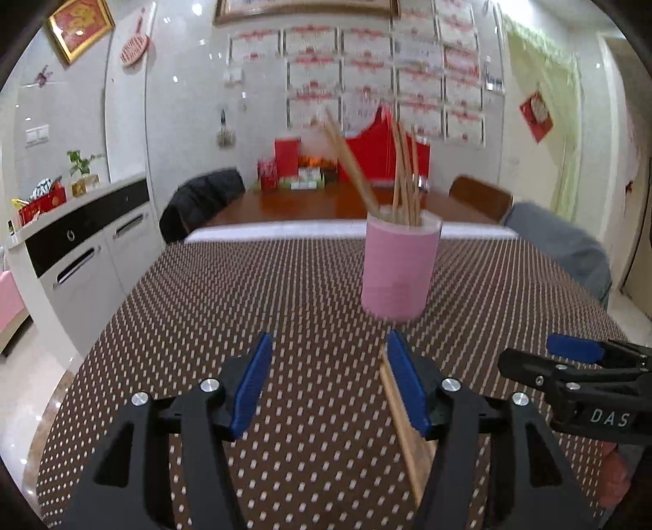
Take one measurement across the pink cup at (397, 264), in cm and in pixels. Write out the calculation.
Physical size ≈ 7.5 cm
Edges: (364, 262), (433, 268)
Size in pixels = sqrt((433 - 364)^2 + (268 - 262)^2) = 69 px
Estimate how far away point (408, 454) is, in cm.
13.7
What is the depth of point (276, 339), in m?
0.247
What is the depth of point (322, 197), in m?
0.781
